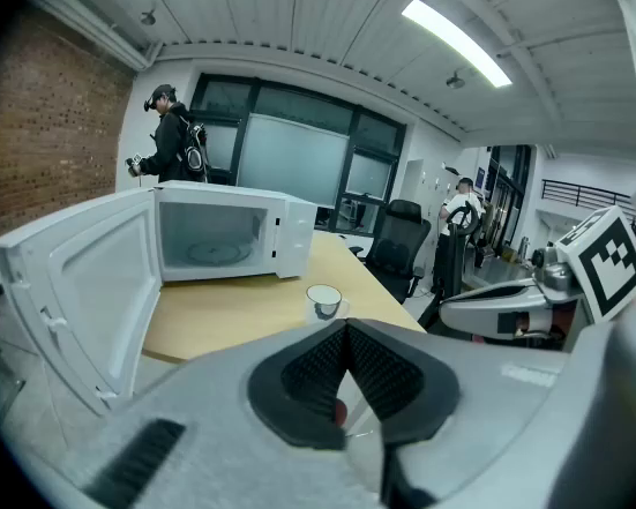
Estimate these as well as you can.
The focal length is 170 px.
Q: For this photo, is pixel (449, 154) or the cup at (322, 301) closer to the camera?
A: the cup at (322, 301)
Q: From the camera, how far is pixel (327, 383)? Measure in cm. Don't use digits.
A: nine centimetres
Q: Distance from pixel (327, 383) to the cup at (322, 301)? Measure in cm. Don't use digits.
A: twenty-eight centimetres
